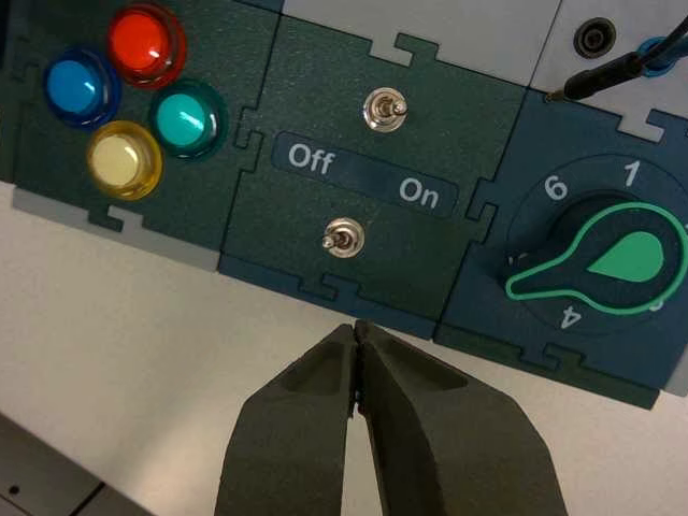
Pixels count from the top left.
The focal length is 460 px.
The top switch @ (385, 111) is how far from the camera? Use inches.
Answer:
7.1 inches
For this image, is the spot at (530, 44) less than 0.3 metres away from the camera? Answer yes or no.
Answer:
yes
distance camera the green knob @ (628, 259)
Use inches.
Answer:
6.6 inches
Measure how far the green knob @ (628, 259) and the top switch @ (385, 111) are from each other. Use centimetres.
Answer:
10.5 centimetres
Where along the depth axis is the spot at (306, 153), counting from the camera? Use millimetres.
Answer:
186 millimetres
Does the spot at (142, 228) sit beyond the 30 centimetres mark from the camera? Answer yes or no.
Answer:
no
